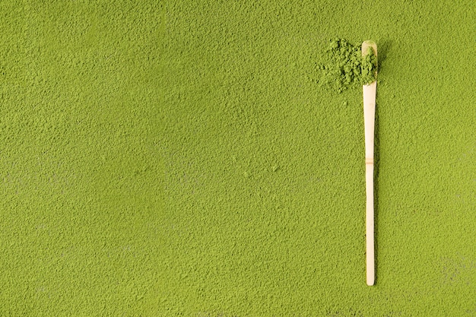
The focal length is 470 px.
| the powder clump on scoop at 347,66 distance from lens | 34 centimetres |
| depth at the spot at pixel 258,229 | 36 centimetres |
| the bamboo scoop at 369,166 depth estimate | 35 centimetres |
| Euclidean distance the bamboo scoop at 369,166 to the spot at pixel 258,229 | 9 centimetres |
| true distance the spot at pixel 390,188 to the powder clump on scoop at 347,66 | 10 centimetres |
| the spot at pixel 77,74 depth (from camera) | 36 centimetres |
